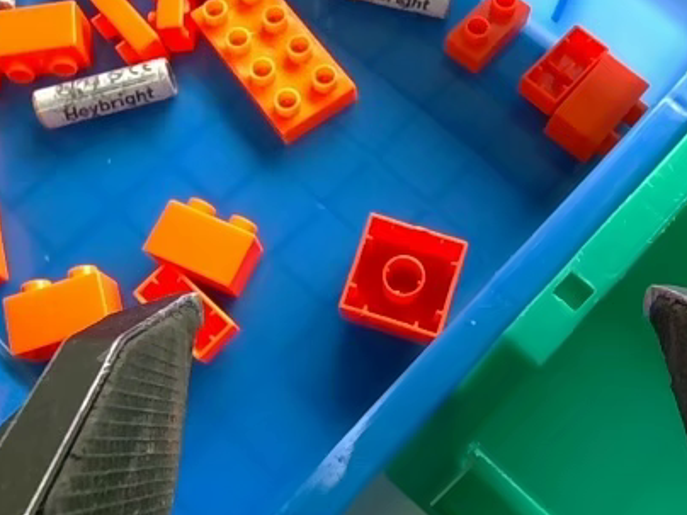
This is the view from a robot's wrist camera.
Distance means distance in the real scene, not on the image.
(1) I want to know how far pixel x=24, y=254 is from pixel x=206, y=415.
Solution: 8.1 cm.
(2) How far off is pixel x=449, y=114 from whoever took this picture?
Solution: 22.7 cm.
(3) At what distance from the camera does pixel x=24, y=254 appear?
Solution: 22.1 cm.
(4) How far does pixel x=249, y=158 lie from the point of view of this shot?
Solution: 22.7 cm.
